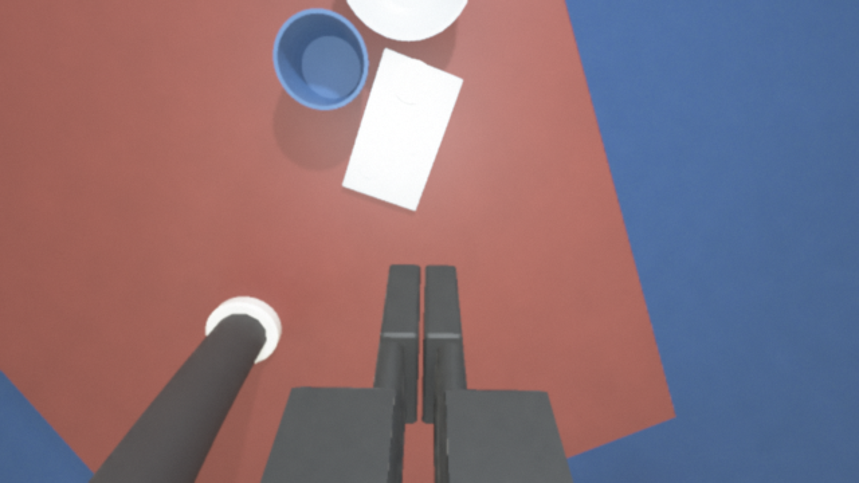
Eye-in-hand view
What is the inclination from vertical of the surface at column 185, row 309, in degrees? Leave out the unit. 90
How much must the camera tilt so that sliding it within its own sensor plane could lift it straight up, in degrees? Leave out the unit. 72
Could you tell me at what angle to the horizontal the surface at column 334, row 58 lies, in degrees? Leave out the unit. 0
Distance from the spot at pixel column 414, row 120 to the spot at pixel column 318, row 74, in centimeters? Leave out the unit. 11.7
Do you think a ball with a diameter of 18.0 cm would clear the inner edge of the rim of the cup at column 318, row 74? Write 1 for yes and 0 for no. 0
